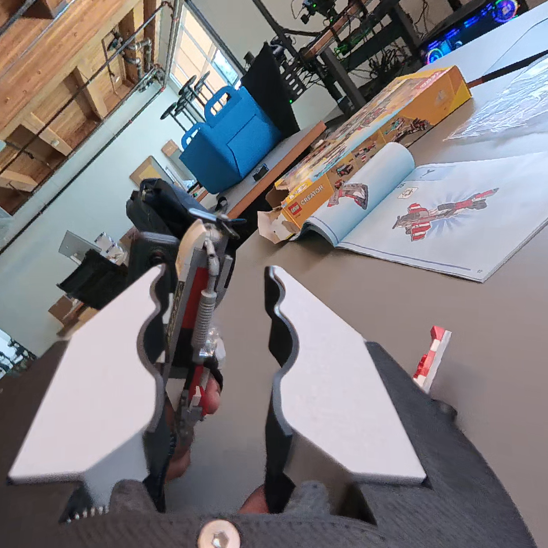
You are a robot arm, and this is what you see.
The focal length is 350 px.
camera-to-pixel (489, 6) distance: 86.1 in
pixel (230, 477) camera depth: 10.1 in
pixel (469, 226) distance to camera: 12.1 in
